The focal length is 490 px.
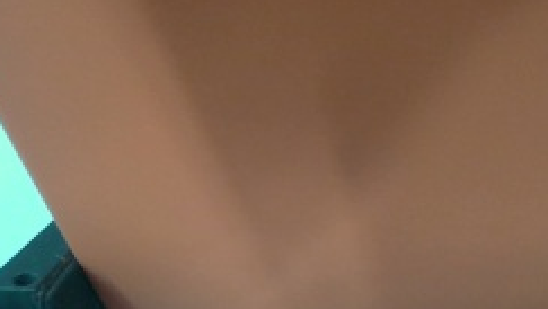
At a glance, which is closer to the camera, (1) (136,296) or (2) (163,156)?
(2) (163,156)

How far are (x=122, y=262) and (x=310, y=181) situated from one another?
3.3 centimetres

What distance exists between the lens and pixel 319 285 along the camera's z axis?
0.06m

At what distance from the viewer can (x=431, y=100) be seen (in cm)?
4.3

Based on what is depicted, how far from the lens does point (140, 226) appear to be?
0.202 ft

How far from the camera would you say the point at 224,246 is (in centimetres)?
6.1

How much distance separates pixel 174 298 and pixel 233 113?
1.48 inches

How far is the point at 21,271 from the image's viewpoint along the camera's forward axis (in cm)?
6.8

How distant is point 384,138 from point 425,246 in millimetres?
17

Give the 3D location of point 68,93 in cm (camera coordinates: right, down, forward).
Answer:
(-2.0, -0.6, 4.8)

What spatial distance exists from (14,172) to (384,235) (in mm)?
167

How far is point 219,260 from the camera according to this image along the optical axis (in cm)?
6.3

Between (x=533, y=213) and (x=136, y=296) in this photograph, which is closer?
(x=533, y=213)

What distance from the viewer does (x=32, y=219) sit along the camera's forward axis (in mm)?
174

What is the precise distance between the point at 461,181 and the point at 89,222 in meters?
0.04

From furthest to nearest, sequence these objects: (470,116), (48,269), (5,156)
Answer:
(5,156) → (48,269) → (470,116)

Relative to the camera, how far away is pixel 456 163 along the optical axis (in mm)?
47

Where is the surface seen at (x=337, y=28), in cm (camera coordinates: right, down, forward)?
(0.5, -1.0, 4.0)

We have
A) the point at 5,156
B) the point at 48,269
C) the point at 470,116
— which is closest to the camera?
the point at 470,116

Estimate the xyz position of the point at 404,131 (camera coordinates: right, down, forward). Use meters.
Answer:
(0.012, -0.002, 0.046)

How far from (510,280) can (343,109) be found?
0.03 meters

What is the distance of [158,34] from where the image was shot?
0.04 meters

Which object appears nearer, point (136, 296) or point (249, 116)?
point (249, 116)
